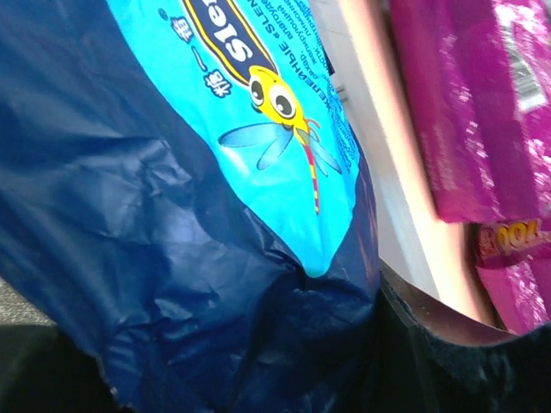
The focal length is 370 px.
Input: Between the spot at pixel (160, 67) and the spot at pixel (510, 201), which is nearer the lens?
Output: spot at pixel (160, 67)
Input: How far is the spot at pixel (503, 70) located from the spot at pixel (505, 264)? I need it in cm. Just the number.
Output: 10.4
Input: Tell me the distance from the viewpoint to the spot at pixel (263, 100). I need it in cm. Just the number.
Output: 7.8
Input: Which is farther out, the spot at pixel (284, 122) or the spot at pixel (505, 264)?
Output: spot at pixel (505, 264)
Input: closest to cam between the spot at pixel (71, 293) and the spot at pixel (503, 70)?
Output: spot at pixel (71, 293)
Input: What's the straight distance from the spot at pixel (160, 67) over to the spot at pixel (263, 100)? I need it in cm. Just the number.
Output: 2.1
